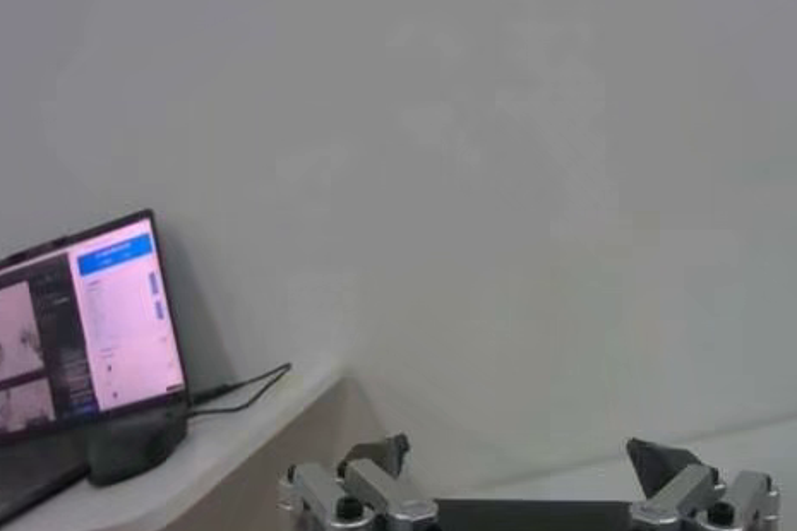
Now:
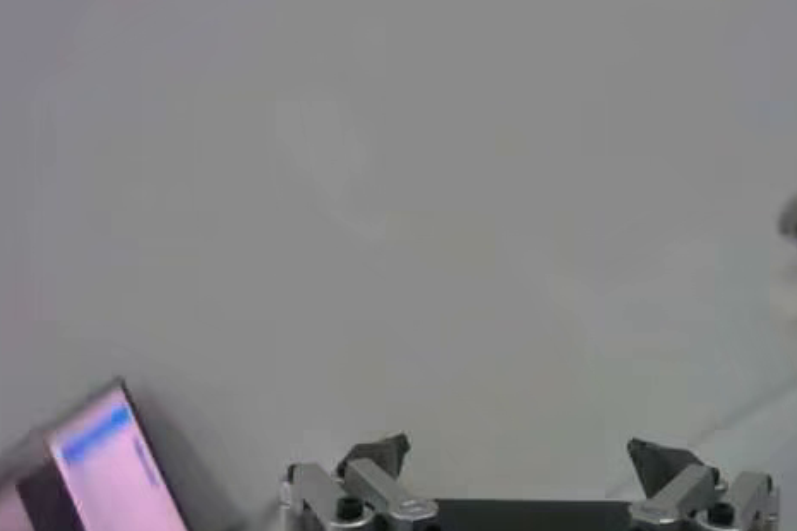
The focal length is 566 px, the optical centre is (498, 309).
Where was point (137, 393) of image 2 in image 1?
[164, 229]
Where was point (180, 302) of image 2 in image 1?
[228, 151]
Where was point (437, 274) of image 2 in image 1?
[490, 204]
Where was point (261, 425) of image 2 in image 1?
[276, 296]
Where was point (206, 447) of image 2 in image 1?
[217, 300]
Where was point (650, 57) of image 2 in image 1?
[778, 48]
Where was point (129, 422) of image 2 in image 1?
[150, 253]
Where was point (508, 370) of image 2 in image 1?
[529, 318]
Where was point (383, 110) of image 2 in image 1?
[486, 17]
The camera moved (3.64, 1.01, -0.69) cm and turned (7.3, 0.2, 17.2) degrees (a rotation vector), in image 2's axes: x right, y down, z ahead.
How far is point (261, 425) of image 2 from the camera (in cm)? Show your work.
Same point in image 1: (276, 296)
Lens distortion: small
Corrected for the turn = (276, 296) rotated by (-7.3, -0.2, -17.2) degrees = (288, 435)
Disparity in x = 288 - 261 = 27 px
Pixels from centre = 288 - 498 = -210 px
Depth = (focal length × move right - pixels from centre × move ahead) / disparity = (566 × 3.64 - (-210) × (-0.69)) / 27 = (2060.24 - 144.9) / 27 = 1915.34 / 27 = 70.9 cm
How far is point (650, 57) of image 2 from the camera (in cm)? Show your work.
Same point in image 1: (778, 48)
Lens distortion: small
Corrected for the turn = (778, 48) rotated by (-7.3, -0.2, -17.2) degrees = (686, 65)
Disparity in x = 686 - 650 = 36 px
Pixels from centre = 686 - 498 = 188 px
Depth = (focal length × move right - pixels from centre × move ahead) / disparity = (566 × 3.64 - 188 × (-0.69)) / 36 = (2060.24 - (-129.72)) / 36 = 2189.96 / 36 = 60.8 cm
